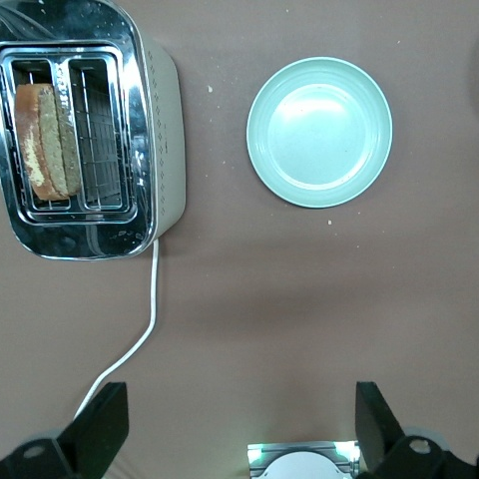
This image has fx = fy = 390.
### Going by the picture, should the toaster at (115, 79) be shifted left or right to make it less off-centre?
Right.

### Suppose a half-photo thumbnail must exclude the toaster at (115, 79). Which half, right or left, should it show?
Right.

